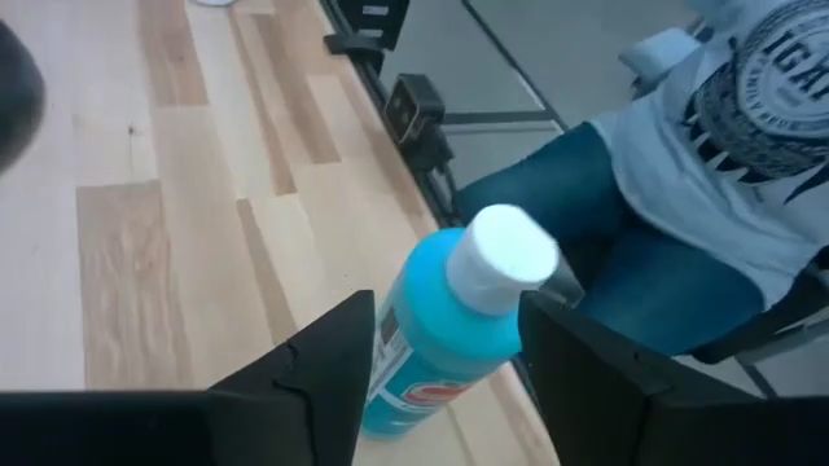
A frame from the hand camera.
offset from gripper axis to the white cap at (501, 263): right by 13 mm / up by 9 mm
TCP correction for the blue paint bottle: left by 1 mm / down by 18 mm
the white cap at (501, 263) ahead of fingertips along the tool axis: 10 mm
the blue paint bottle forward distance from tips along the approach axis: 15 mm
